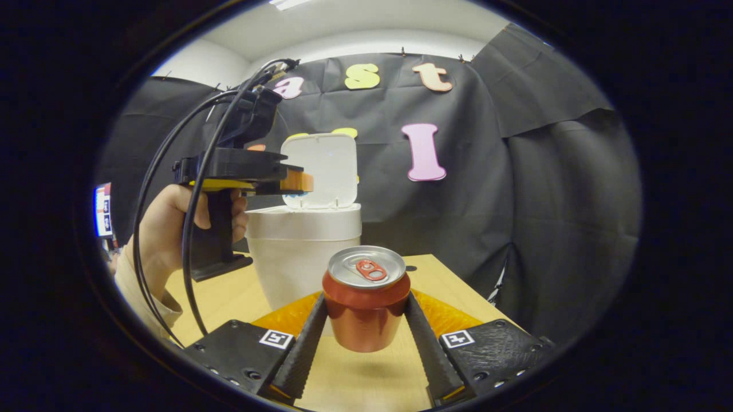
**Question:** Tell me how far into the scene the spot at <437, 305> sits, measured from the camera. Answer in cm. No need to be exact.
**Answer:** About 10 cm.

**Question:** Can you measure the spot at <282, 280> to the spot at <464, 163>? Answer in cm. No need to be exact.
**Answer:** About 82 cm.

**Question:** What's the depth of the spot at <282, 280> in this frame? Answer in cm. No need to be exact.
**Answer:** About 26 cm.

**Question:** Which is closer to the camera if you compare the spot at <352, 338> and the spot at <464, 163>?
**Answer:** The spot at <352, 338>.

**Question:** Is the spot at <410, 248> farther from the camera than the spot at <292, 139>, or is it the other way around?
**Answer:** The spot at <410, 248>.

**Question:** I want to know how far the spot at <351, 340> is from the camera. Answer in cm. No need to be exact.
**Answer:** About 11 cm.

**Question:** How far from the spot at <437, 305> is the spot at <352, 338>? Answer in cm. No need to be exact.
**Answer:** About 7 cm.

**Question:** Estimate the distance that separates the spot at <292, 139> and the spot at <410, 248>. Answer in cm. No need to be exact.
**Answer:** About 68 cm.

